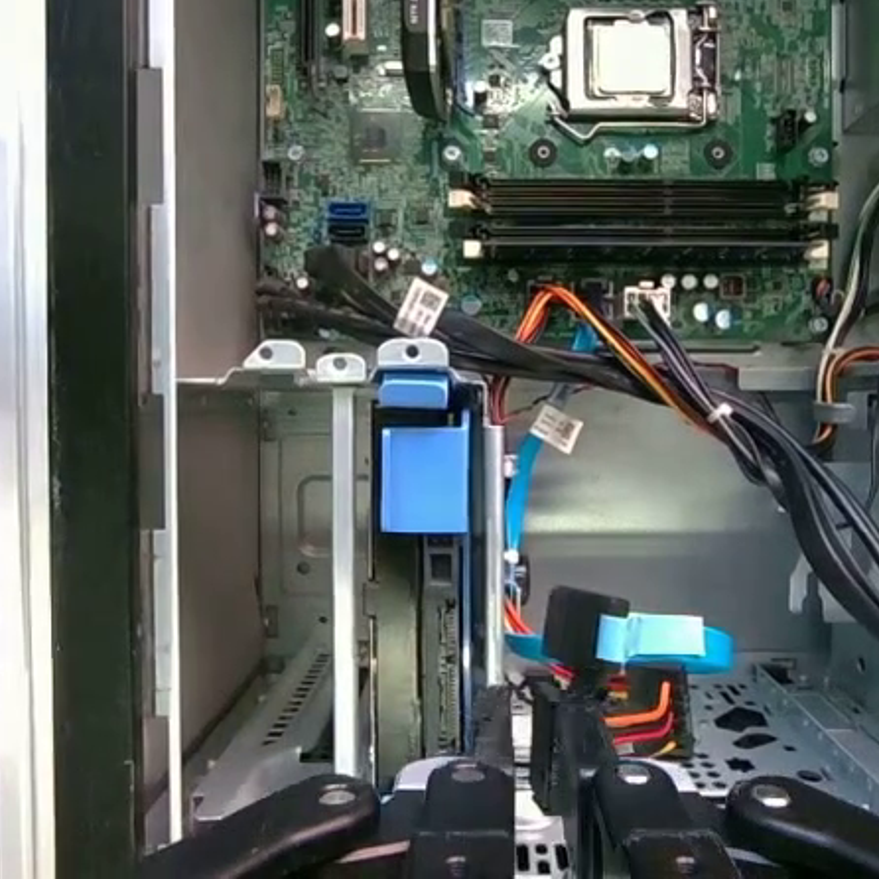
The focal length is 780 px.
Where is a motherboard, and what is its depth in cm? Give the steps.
Pixel: (509, 115)
Edges: (265, 137), (832, 137)
Span in pixels = 832 - 265 = 567 px
Physical span: about 24.4 cm
Distance from the camera = focal length * physical span / span in pixels = 780 * 24.4 / 567 = 33.6 cm
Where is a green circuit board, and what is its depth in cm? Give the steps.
Pixel: (345, 138)
Edges: (265, 137), (832, 137)
Span in pixels = 832 - 265 = 567 px
Physical span: about 24.4 cm
Distance from the camera = focal length * physical span / span in pixels = 780 * 24.4 / 567 = 33.6 cm
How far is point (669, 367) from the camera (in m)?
0.284
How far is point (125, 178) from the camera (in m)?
0.174
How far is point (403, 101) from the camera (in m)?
0.331
